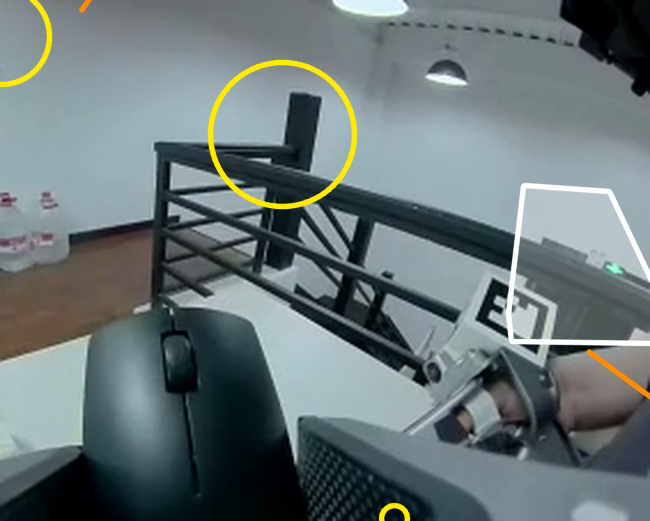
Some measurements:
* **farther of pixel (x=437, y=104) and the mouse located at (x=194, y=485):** Pixel (x=437, y=104)
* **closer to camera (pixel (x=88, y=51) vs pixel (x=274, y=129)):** Pixel (x=88, y=51)
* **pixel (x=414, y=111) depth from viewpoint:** 5.30 m
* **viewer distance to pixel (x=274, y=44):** 3.42 m
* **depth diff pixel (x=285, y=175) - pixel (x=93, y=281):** -0.82 m
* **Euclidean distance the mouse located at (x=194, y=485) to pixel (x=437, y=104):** 5.79 m
